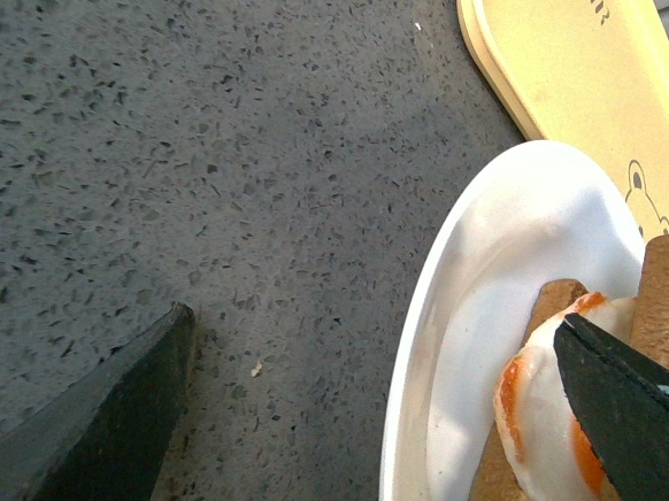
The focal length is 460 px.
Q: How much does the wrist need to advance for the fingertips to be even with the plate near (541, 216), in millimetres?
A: Close to 67 mm.
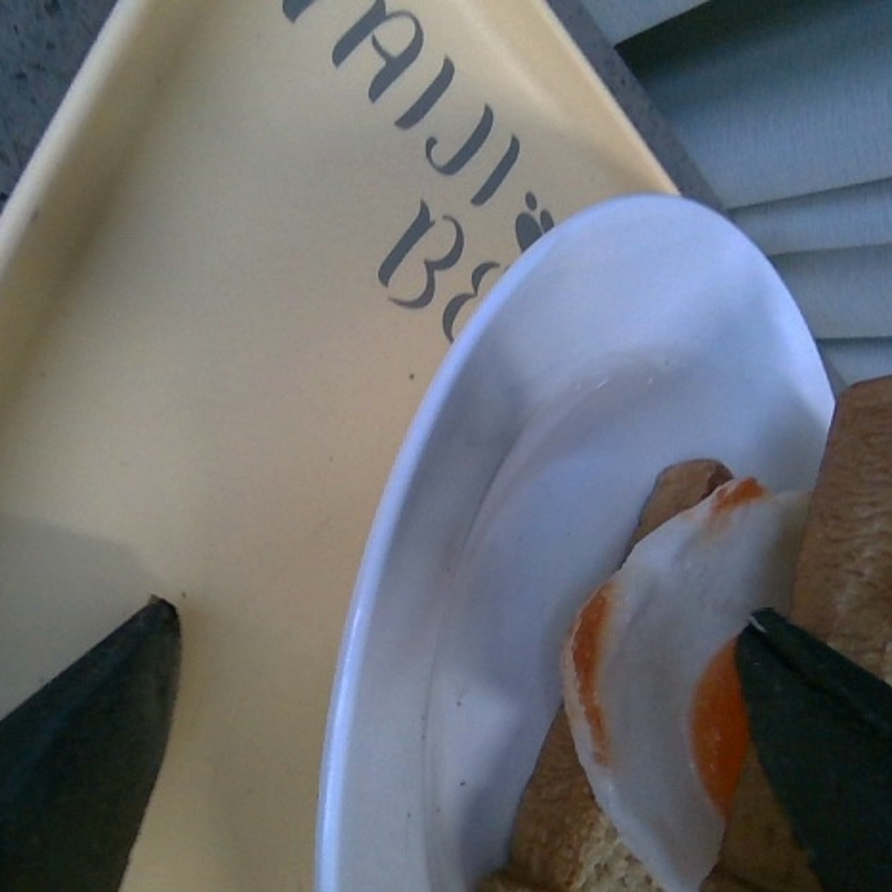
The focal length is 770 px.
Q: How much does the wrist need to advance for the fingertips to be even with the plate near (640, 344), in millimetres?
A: Close to 77 mm.
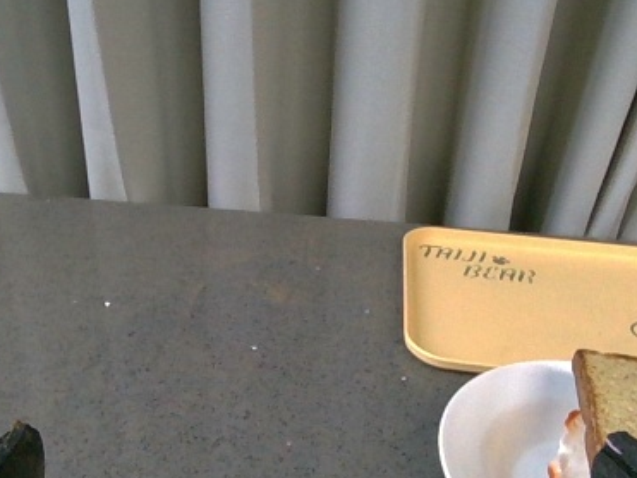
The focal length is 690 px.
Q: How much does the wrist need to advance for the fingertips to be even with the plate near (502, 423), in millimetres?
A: Close to 262 mm.
